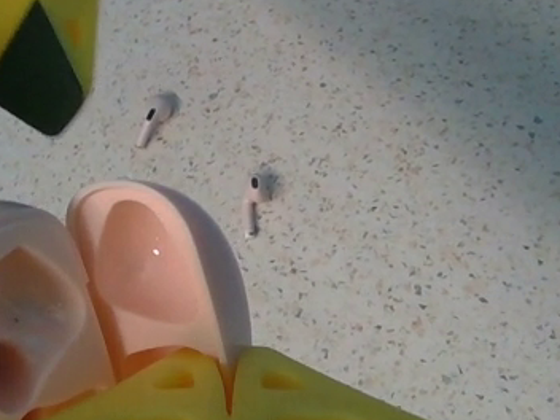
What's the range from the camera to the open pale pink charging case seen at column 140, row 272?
3.4 in
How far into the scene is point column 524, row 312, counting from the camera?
11.4 in
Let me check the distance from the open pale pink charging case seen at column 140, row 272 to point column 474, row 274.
9.4 in
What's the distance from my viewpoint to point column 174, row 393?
3.1 in
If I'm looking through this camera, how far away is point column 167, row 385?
3.2 in
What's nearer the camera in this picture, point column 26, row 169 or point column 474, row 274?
Point column 474, row 274
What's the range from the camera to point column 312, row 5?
14.4 in
